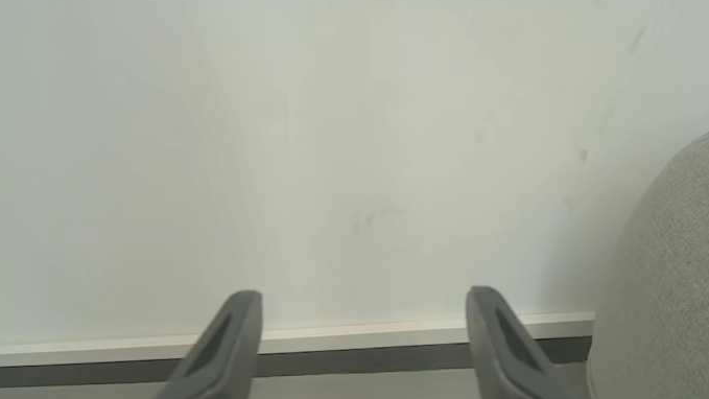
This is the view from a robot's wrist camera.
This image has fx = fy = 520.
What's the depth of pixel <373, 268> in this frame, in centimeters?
50.6 cm.
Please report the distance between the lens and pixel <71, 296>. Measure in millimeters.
566 mm.
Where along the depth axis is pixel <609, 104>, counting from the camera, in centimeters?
40.8 cm.
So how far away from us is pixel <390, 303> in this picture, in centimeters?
52.3 cm.
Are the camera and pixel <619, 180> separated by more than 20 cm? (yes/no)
Yes.
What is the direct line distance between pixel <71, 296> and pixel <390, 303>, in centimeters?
35.0 cm.
